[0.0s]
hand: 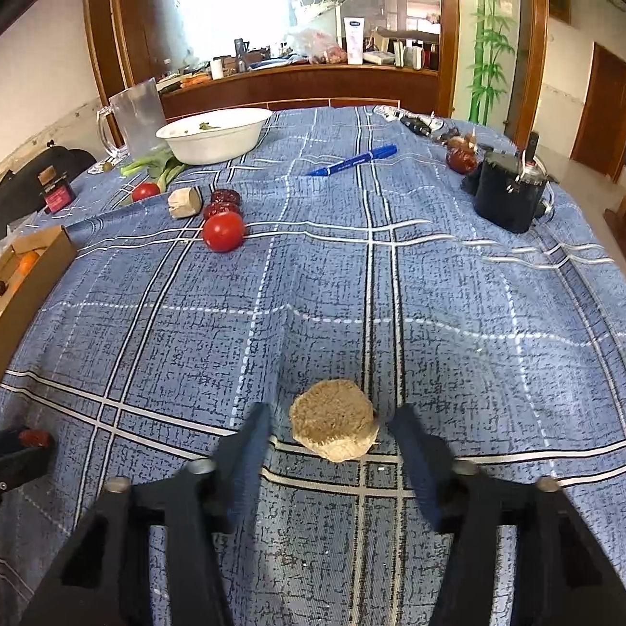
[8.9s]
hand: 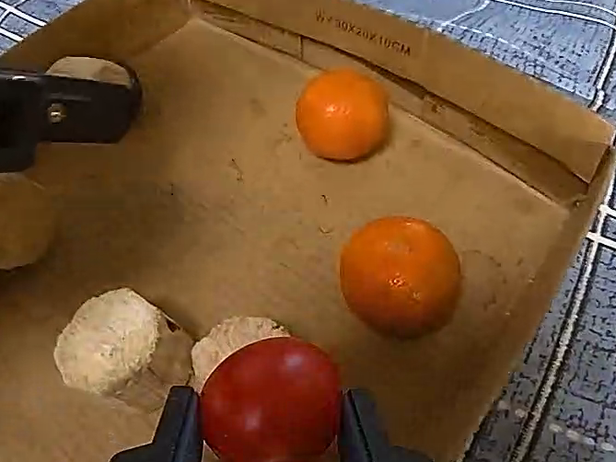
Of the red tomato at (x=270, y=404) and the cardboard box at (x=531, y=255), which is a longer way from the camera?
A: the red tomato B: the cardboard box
B: the cardboard box
